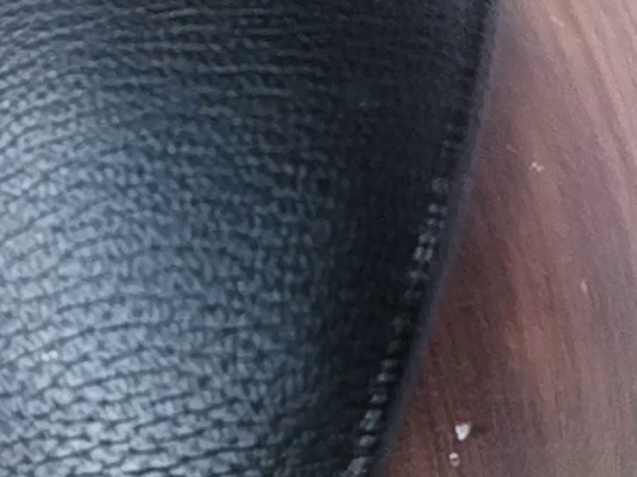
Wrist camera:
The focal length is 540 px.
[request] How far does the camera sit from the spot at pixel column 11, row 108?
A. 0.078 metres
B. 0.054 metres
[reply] B. 0.054 metres
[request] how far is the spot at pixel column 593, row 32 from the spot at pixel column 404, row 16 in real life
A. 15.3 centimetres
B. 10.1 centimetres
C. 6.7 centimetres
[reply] C. 6.7 centimetres
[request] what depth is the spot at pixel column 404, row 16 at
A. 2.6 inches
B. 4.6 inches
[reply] A. 2.6 inches
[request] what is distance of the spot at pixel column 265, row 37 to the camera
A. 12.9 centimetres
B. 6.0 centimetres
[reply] B. 6.0 centimetres
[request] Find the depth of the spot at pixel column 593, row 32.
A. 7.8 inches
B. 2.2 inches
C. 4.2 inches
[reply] C. 4.2 inches
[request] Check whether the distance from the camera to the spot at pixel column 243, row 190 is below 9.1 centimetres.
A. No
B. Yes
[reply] B. Yes
